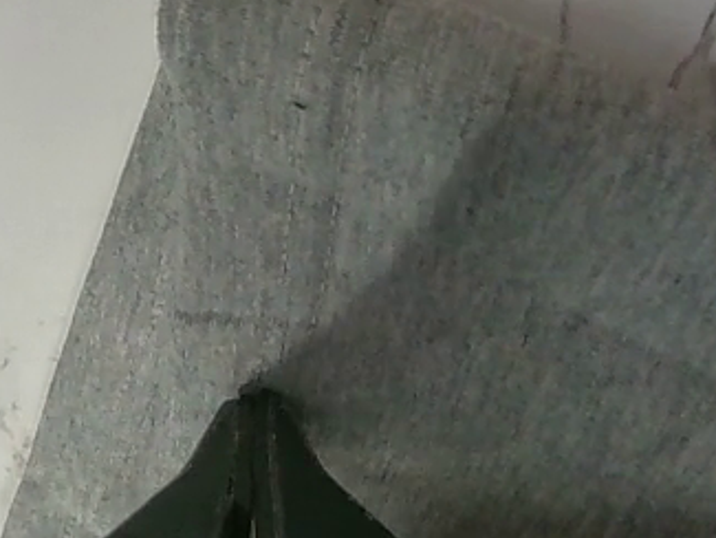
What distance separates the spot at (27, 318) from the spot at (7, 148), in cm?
3.7 centimeters

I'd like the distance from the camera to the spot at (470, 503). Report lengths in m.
0.138 meters

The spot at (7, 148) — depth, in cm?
14.4 centimeters

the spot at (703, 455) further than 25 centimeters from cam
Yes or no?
no

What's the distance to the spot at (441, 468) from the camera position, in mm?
138 millimeters

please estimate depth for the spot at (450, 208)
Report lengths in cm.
11.4 centimeters

